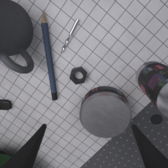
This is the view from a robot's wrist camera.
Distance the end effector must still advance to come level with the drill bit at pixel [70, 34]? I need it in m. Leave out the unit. 0.11
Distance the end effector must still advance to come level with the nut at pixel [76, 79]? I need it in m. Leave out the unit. 0.09
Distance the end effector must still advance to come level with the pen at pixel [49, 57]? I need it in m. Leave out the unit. 0.10
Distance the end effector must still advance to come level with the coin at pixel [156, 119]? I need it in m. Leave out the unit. 0.08
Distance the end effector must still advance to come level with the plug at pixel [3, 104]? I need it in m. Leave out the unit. 0.09
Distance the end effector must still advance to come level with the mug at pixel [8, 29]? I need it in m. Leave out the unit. 0.05
